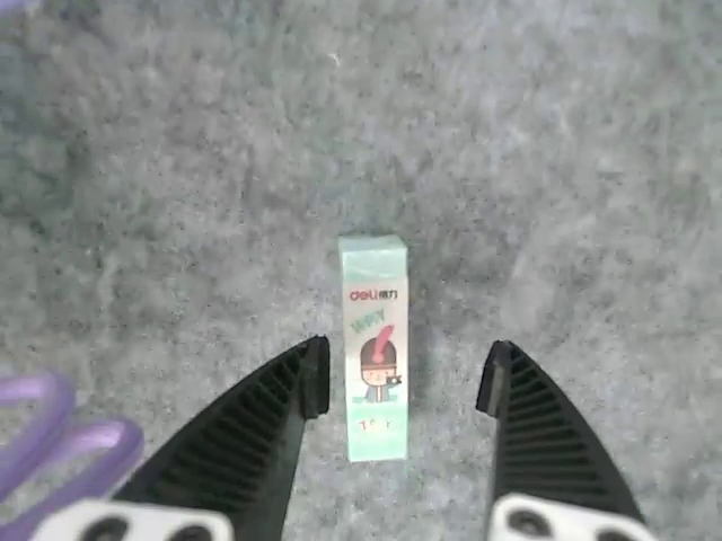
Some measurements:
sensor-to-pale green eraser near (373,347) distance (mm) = 125
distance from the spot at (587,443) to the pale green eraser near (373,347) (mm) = 52
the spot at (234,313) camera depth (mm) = 143
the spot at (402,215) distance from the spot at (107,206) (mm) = 78
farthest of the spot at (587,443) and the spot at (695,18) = spot at (695,18)
